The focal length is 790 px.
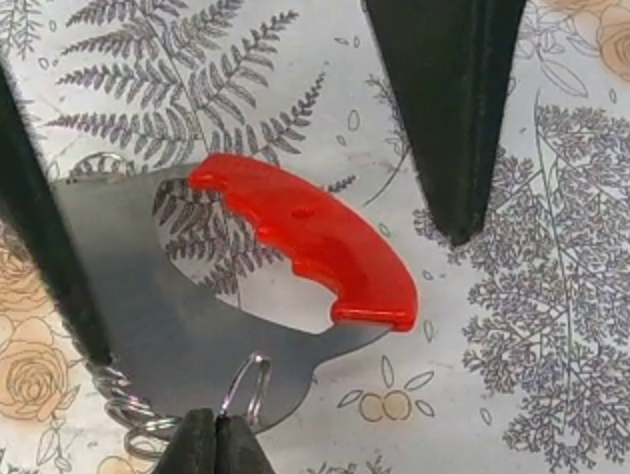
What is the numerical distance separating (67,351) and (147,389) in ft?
0.10

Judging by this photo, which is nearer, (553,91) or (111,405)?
(111,405)

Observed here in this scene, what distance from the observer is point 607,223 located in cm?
28.3

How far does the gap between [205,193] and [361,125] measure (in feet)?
0.20

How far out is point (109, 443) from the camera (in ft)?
0.77

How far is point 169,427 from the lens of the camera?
0.780 feet

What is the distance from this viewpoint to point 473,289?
10.55 inches

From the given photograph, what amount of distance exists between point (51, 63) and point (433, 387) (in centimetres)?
17.9

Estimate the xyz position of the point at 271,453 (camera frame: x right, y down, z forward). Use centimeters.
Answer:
(-1.4, 6.7, 23.9)

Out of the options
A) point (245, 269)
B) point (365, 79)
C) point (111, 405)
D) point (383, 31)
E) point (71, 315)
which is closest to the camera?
point (71, 315)

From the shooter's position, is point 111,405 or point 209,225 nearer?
point 111,405

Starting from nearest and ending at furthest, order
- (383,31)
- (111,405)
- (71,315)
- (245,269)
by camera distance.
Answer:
1. (71,315)
2. (383,31)
3. (111,405)
4. (245,269)

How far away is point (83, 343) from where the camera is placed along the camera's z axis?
13.8 centimetres

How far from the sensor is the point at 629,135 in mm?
298

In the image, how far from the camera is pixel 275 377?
247 mm

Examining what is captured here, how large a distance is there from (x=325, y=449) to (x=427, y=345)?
0.05 meters

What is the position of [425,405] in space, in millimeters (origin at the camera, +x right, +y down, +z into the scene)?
(35, 54, 250)

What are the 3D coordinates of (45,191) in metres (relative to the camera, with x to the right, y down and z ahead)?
(-0.042, -0.007, 0.120)

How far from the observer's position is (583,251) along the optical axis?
277 millimetres

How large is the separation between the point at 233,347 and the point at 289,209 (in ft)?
0.17

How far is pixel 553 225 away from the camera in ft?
0.92

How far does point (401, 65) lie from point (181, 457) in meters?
0.09

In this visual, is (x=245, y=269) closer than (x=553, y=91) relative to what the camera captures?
Yes
